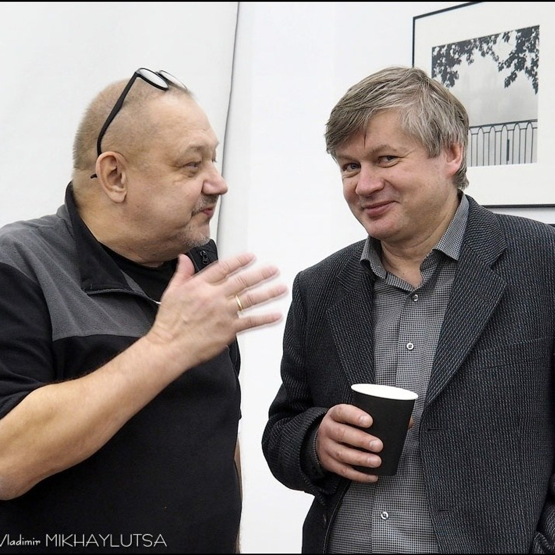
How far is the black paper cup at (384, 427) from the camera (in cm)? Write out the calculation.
Edge pixels: (384, 385), (384, 477)
Physical span: about 11.6 cm
Apparent span = 477 - 385 = 92 px
Focal length: about 1070 px
Distance from the camera = focal length * physical span / apparent span = 1070 * 11.6 / 92 = 134.9 cm
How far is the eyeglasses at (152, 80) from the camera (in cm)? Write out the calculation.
Edge pixels: (95, 153), (185, 86)
Physical span: about 15.4 cm
Apparent span = sqrt((185 - 95)^2 + (153 - 86)^2) = 112 px
Distance from the camera = focal length * physical span / apparent span = 1070 * 15.4 / 112 = 147.1 cm
